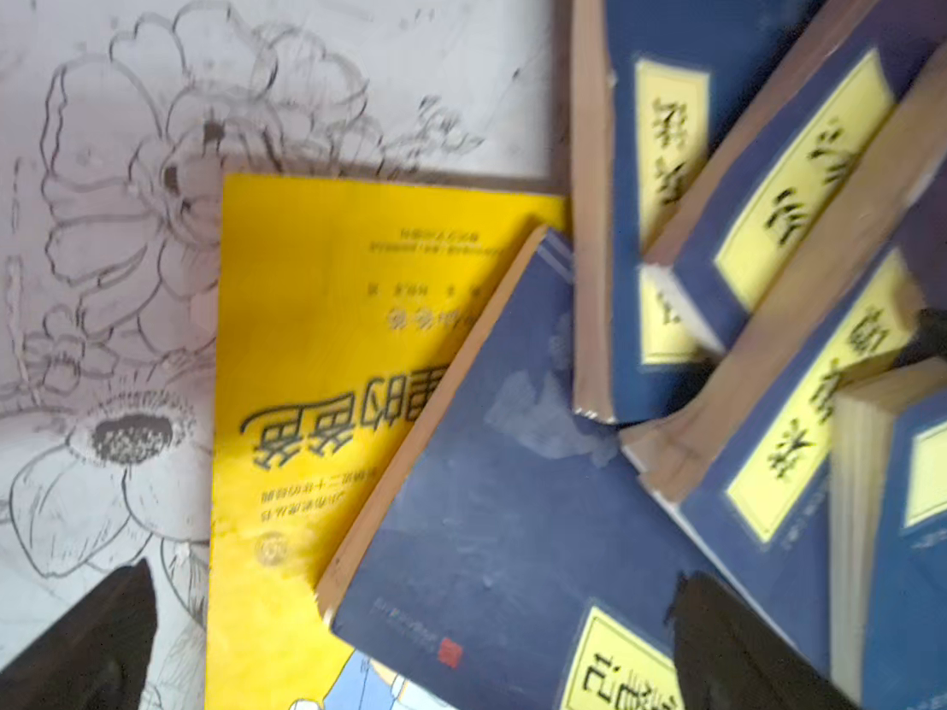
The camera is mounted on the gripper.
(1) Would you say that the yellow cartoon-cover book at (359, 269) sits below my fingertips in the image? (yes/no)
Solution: No.
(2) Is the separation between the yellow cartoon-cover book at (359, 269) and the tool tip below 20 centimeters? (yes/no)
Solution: Yes.
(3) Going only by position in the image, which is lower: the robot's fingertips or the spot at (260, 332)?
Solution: The robot's fingertips.
